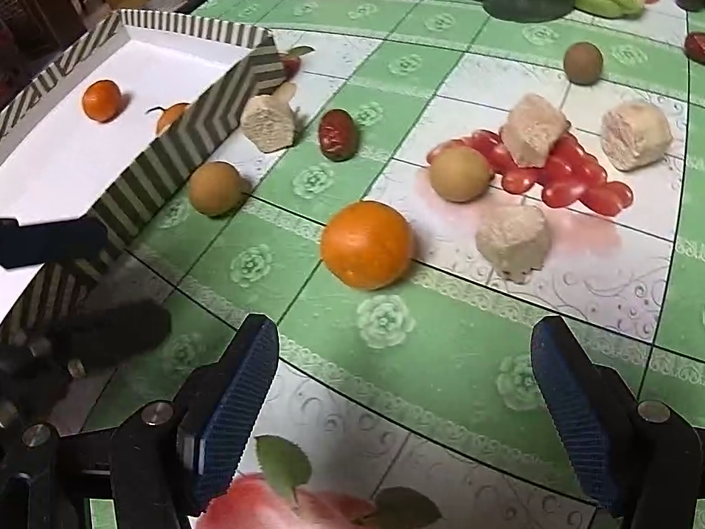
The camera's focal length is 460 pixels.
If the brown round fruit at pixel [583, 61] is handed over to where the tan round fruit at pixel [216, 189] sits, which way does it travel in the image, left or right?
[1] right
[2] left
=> 2
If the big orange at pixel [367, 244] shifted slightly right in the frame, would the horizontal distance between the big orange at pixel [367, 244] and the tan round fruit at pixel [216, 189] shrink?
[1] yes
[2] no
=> 2
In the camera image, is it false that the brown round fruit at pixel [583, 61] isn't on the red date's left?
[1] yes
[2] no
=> 2
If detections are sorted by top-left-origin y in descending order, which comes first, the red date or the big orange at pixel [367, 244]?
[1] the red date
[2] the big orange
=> 2
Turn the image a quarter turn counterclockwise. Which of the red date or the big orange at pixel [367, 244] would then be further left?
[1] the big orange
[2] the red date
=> 2
